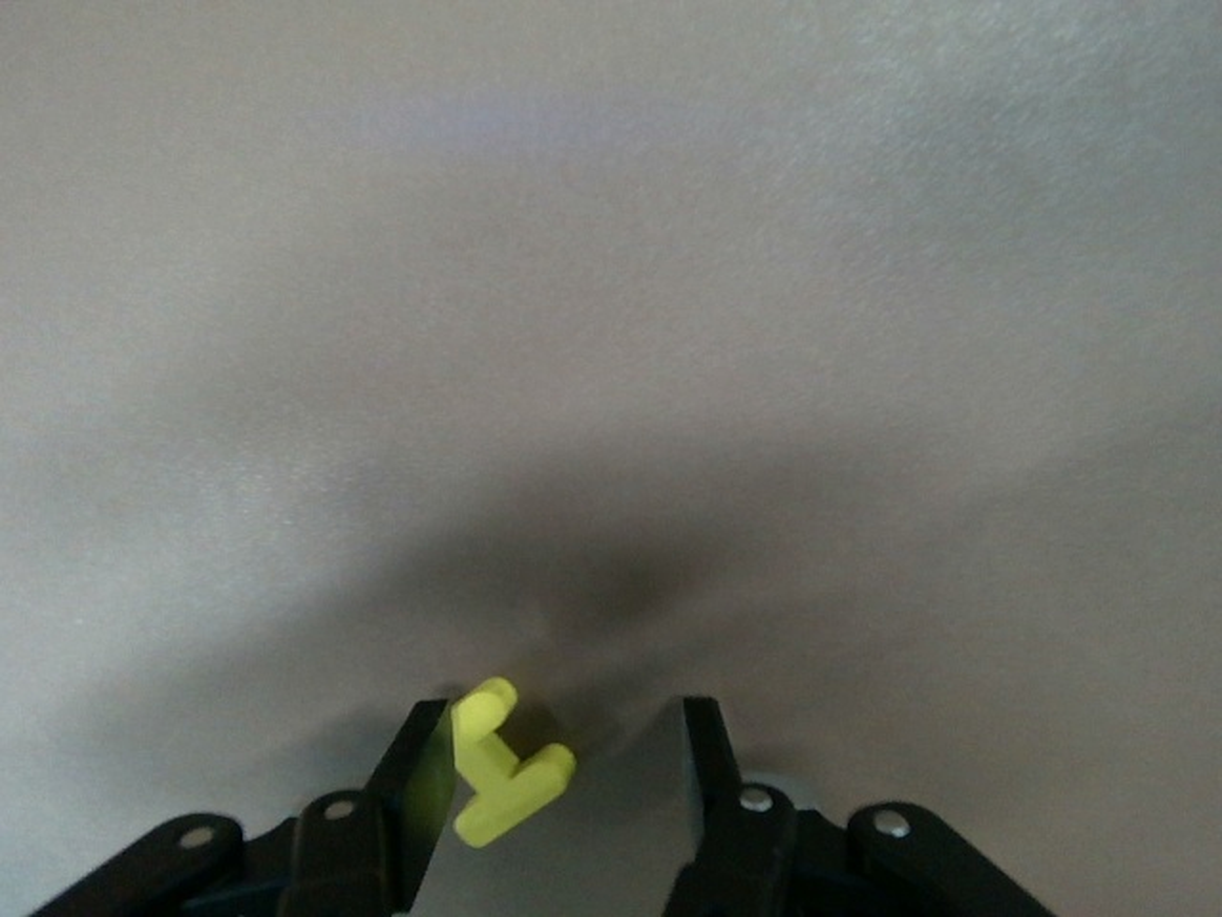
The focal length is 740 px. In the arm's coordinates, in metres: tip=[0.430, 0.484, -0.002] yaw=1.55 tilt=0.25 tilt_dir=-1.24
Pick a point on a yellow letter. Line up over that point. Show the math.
Yellow letter: pixel (497, 761)
Where the gripper would land: (570, 722)
Error right in the image ≈ -0.014 m
Error up in the image ≈ -0.005 m
Image right, in the arm's axes = (cos(yaw), sin(yaw)) = (cos(1.55), sin(1.55)) = (0.021, 1.000)
Image up, in the arm's axes = (-sin(yaw), cos(yaw)) = (-1.000, 0.021)
Move = error right · image right + error up · image up = -0.014 · (0.021, 1.000) + (-0.005) · (-1.000, 0.021) = (0.005, -0.014) m
New position = tip + move = (0.430, 0.484) + (0.005, -0.014) = (0.435, 0.470) m
Distance to move = √(0.005² + (-0.014)²) = 0.015 m
Already lined up (within 0.02 m)? 0.015 < 0.02, so yes
